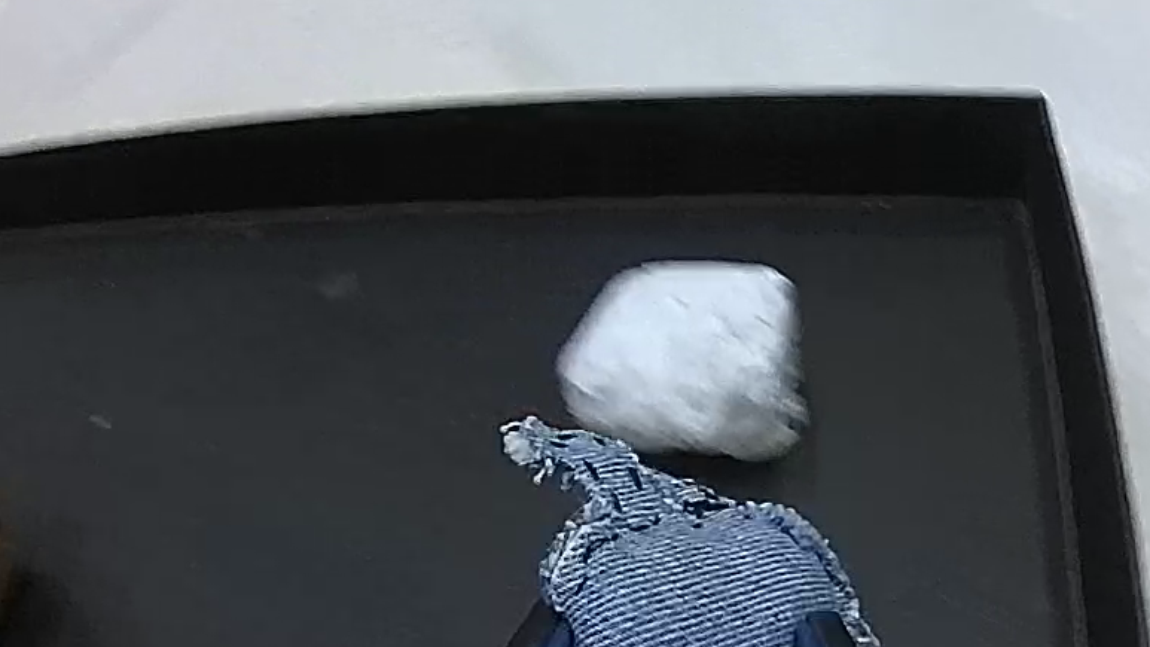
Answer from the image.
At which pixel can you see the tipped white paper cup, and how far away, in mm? Not visible.
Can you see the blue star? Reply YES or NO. NO.
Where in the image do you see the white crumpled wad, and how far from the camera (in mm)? (682, 359), 220 mm
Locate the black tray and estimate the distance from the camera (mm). (213, 426), 256 mm
